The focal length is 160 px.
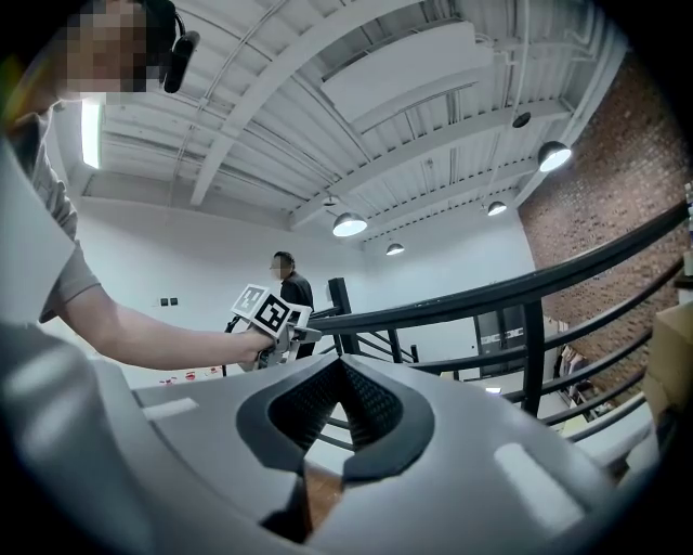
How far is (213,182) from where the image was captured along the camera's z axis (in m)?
1.852

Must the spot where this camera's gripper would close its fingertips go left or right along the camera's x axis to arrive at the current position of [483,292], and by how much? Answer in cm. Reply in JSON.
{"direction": "right", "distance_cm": 41.8}

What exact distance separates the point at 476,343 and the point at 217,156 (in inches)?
284.48

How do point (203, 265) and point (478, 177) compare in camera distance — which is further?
point (478, 177)

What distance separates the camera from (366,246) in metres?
6.186

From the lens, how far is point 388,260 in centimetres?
573.0

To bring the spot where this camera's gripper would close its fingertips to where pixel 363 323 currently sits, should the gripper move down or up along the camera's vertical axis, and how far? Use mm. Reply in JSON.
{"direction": "down", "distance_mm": 146}

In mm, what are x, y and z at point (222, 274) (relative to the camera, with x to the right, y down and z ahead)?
(-1733, 40, 2044)

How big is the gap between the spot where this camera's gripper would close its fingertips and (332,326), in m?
0.610

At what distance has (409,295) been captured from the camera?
5263 mm

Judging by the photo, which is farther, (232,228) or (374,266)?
(374,266)

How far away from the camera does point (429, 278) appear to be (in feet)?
16.242

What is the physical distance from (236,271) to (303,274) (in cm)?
140.1

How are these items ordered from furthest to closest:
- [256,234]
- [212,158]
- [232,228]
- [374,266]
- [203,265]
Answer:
1. [374,266]
2. [256,234]
3. [232,228]
4. [203,265]
5. [212,158]

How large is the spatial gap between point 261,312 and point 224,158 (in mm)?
2458

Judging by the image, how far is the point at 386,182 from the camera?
9.631 feet

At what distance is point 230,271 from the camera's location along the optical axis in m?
2.148

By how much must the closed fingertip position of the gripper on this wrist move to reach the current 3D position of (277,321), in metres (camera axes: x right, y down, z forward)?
(-0.107, 0.033, 0.161)

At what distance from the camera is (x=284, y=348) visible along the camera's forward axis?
274mm

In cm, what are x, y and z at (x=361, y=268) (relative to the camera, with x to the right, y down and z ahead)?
(64.3, -13.4, 571.4)

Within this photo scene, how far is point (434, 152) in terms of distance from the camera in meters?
1.843

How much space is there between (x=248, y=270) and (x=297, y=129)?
2.112 metres

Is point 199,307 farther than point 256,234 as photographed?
No

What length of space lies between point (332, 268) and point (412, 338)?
3.636 meters

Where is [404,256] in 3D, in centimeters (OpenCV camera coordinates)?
(212.0, -54.2, 540.3)

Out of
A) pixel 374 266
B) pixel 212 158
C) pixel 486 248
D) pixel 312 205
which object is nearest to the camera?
pixel 212 158

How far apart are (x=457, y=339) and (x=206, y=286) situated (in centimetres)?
638.9
